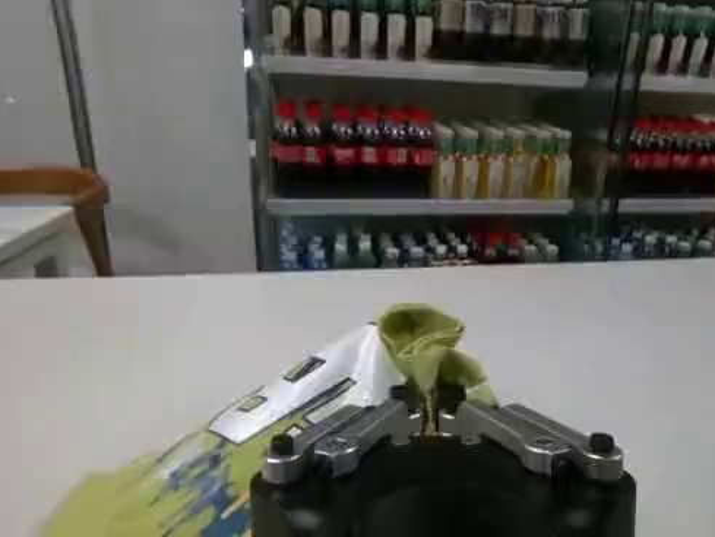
The surface at (360,164) and the surface at (301,198) sit about 0.2 metres from each other.
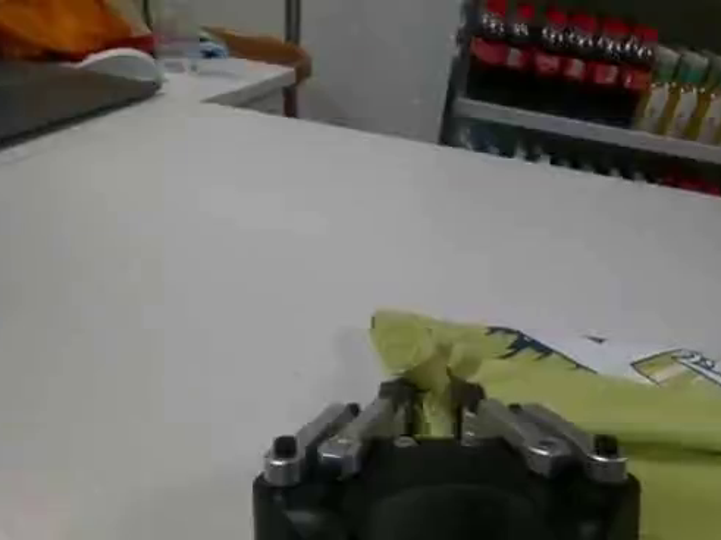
The surface at (198,380) and the surface at (156,49) sit about 0.8 metres from each other.
